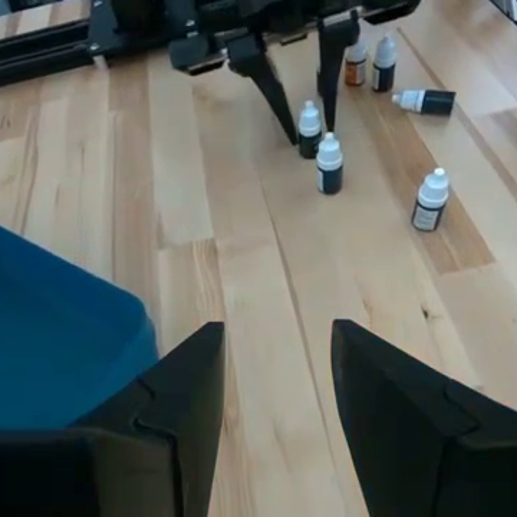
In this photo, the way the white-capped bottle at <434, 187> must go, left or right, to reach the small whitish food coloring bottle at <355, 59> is left.
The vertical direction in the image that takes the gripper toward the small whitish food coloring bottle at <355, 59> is up.
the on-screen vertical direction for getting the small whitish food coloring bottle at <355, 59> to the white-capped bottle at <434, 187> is down
